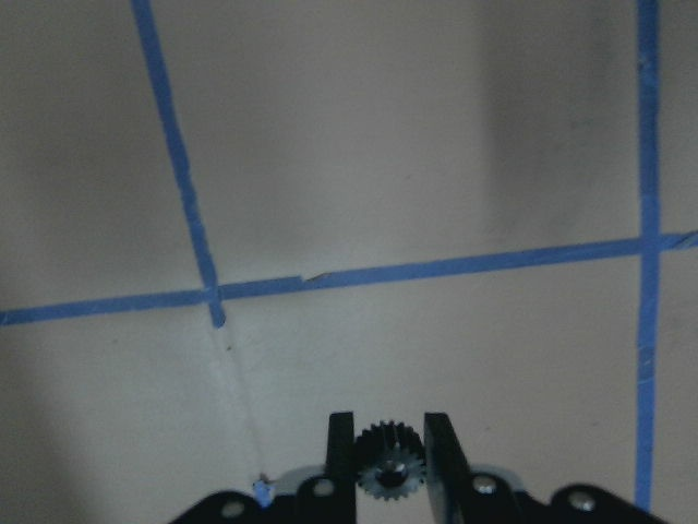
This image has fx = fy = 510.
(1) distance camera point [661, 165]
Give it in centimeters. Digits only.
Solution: 26.0
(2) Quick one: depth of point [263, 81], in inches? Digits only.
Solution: 10.3
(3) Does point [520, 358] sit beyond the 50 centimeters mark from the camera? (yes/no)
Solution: no
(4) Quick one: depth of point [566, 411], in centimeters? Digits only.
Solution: 30.8
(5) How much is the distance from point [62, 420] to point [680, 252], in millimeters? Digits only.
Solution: 394
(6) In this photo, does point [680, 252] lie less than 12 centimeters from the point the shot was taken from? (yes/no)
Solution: no
